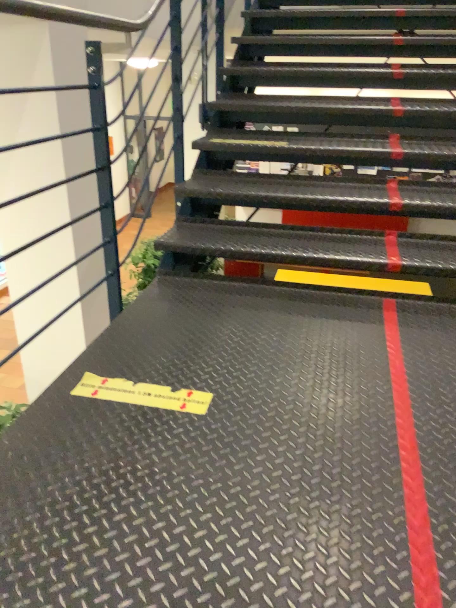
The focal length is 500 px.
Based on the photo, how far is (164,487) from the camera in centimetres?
112

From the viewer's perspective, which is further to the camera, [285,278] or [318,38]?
[318,38]

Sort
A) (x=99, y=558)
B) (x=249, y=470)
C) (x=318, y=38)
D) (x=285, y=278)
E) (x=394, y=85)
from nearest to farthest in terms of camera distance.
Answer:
(x=99, y=558) → (x=249, y=470) → (x=285, y=278) → (x=394, y=85) → (x=318, y=38)

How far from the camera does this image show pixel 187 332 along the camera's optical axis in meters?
1.80

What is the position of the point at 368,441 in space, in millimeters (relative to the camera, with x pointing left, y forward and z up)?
(-357, 1275, -365)

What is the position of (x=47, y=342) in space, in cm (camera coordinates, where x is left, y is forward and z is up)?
(135, 379, -34)

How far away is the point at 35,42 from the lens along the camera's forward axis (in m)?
3.04

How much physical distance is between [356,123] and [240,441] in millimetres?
2013

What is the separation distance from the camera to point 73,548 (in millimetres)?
976

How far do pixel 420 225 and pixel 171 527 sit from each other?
5.61ft

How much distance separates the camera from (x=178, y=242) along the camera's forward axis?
2.28 metres

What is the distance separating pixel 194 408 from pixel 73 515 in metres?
0.43

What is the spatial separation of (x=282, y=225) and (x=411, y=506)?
4.98ft

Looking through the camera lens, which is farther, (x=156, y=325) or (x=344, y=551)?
(x=156, y=325)

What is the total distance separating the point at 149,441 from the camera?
4.14ft

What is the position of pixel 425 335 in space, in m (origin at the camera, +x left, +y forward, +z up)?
(-0.71, 1.82, -0.14)

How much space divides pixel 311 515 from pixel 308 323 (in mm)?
909

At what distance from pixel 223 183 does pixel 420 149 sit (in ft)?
3.21

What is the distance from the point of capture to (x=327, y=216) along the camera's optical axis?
231cm

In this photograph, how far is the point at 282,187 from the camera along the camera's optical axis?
2.45m

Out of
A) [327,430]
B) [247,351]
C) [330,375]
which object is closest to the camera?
[327,430]

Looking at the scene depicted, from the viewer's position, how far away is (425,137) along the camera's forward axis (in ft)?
8.28

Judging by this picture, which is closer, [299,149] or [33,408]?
[33,408]
